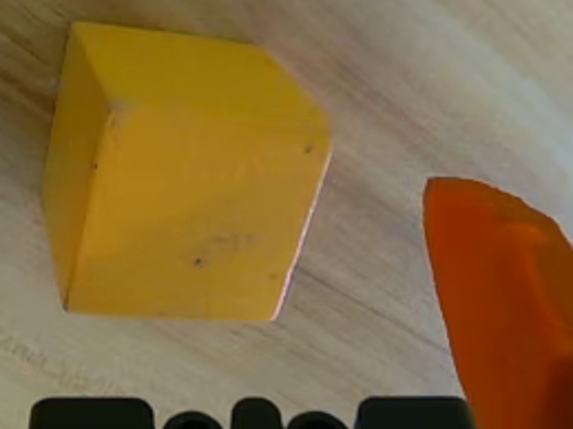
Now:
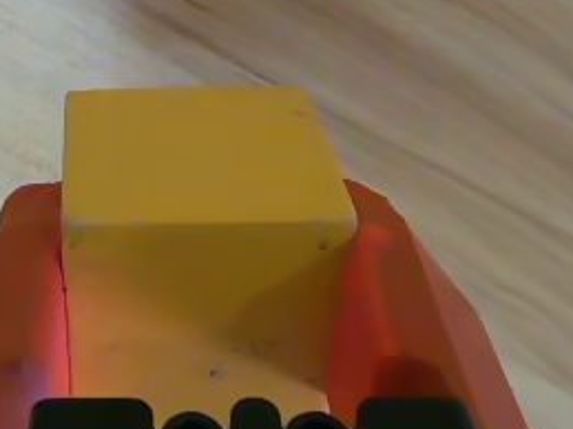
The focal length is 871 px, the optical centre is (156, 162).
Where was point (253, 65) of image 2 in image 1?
hidden
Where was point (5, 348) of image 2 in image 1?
on the gripper
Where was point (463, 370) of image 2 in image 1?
on the gripper
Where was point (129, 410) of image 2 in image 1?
on the gripper
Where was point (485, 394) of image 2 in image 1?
on the gripper
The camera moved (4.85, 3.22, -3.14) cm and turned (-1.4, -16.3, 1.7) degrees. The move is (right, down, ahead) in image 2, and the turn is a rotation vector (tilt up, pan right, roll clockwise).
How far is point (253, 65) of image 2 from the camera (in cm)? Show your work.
In image 1: hidden, so can't triangulate
Depth ≈ 21.3 cm
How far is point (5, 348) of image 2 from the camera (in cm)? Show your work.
In image 1: it moves with the camera, so can't triangulate
Depth ≈ 10.4 cm
